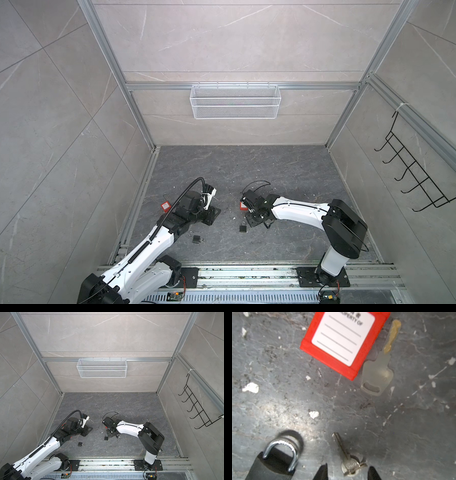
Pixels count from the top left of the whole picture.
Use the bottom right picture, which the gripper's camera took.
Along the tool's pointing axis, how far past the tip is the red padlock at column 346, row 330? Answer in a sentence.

For the fingertips to be even with the red padlock at column 346, row 330, the arm must advance 2.6 centimeters.

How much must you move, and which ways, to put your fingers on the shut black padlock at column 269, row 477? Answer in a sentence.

To land the fingertips on the shut black padlock at column 269, row 477, translate the gripper 5.9 centimeters to the left, 1.4 centimeters down and 0.6 centimeters forward.

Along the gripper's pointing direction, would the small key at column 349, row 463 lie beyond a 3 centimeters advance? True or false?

false

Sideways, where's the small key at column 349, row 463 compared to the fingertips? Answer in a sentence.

I need to move sideways to line up with the small key at column 349, row 463, and the move is 0.4 centimeters to the right.

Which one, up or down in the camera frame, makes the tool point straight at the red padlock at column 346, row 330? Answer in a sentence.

In image space, the end effector points at the red padlock at column 346, row 330 after moving up.

